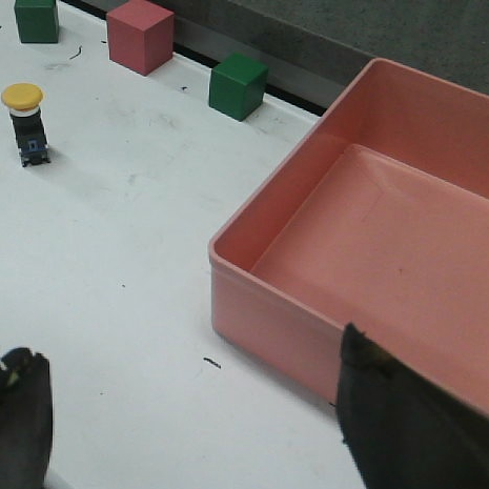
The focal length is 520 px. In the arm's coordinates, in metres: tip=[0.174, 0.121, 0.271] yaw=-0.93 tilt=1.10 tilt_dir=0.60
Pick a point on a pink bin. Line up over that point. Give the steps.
Pink bin: pixel (384, 228)
Where the gripper would land: below the image
Error right in the image ≈ 0.208 m
Error up in the image ≈ 0.293 m
Image right, in the arm's axes = (cos(yaw), sin(yaw)) = (cos(-0.93), sin(-0.93)) = (0.598, -0.802)
Image up, in the arm's axes = (-sin(yaw), cos(yaw)) = (0.802, 0.598)
Move = error right × image right + error up × image up = 0.208 × (0.598, -0.802) + 0.293 × (0.802, 0.598) = (0.359, 0.008) m
Target = tip + move = (0.174, 0.121) + (0.359, 0.008) = (0.533, 0.129) m
Length of the move = √(0.359² + 0.008²) = 0.359 m
Lined up before moving (within 0.02 m)? 0.359 ≥ 0.02, so no
